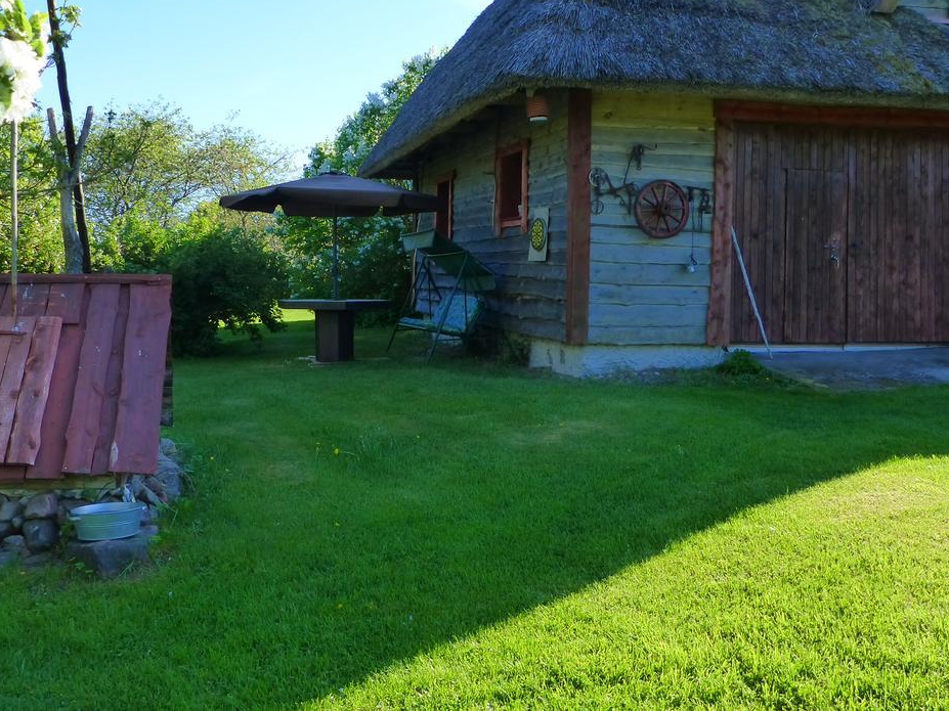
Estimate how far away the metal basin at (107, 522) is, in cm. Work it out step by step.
Endpoints: (69, 518), (145, 512)
Actual size ≈ 30.2 cm
Apparent size = √((145 − 69)² + (518 − 512)²) = 76 px
Focal length ≈ 850 px
Depth = focal length × actual size ÷ apparent size = 850 × 30.2 ÷ 76 = 337.8 cm
